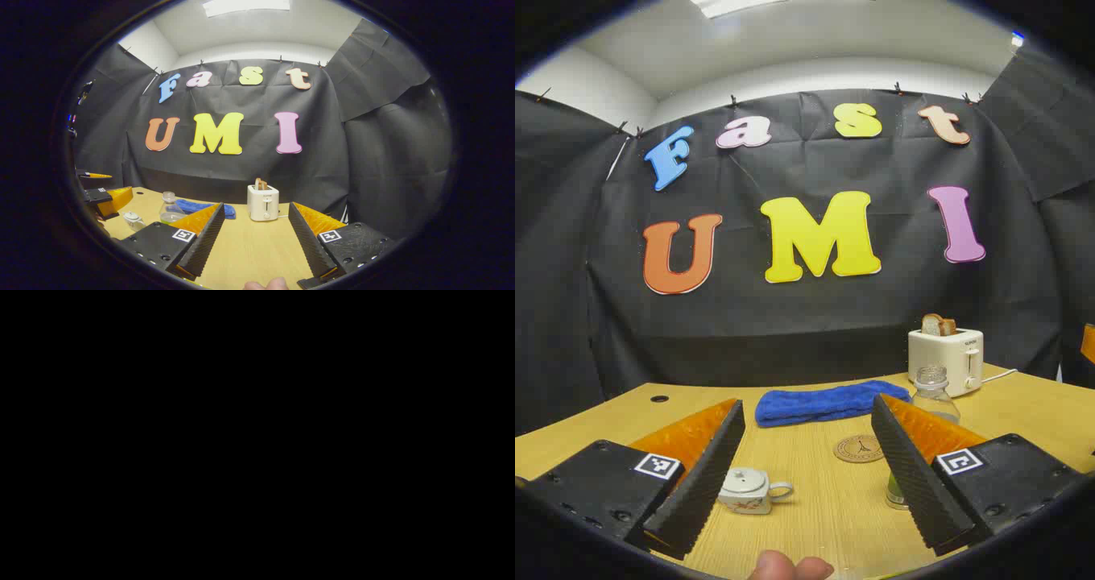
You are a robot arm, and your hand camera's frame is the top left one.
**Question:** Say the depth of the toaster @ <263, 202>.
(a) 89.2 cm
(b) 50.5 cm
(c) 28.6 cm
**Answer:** (b)

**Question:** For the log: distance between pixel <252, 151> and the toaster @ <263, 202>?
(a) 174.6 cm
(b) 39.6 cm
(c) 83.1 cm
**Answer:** (b)

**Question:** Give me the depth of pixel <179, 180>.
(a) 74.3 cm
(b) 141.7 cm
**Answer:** (a)

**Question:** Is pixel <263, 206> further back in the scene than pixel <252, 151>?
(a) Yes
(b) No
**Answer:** (b)

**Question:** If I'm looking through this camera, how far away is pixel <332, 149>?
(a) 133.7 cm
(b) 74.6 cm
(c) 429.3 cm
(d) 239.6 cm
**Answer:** (b)

